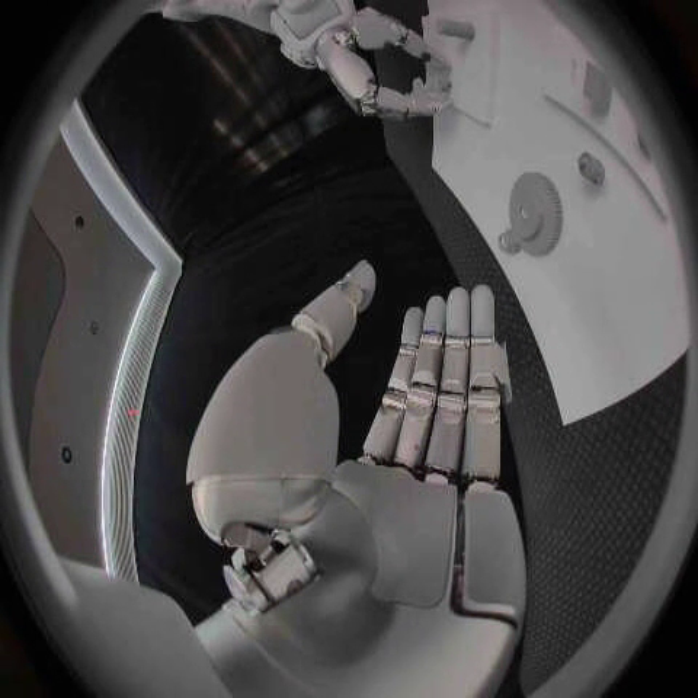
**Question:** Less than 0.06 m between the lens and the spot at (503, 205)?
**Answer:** No

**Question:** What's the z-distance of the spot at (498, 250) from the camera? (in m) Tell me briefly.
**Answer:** 0.162 m from the camera.

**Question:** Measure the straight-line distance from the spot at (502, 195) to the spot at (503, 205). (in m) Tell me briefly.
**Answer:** About 0.008 m, straight-line.

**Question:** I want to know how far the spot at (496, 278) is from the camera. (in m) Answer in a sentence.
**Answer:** The camera is 0.180 m from the spot at (496, 278).

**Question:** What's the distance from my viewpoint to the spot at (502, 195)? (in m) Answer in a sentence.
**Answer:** The camera is 0.129 m from the spot at (502, 195).

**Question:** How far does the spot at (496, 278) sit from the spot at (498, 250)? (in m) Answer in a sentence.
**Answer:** I'd say 0.027 m.

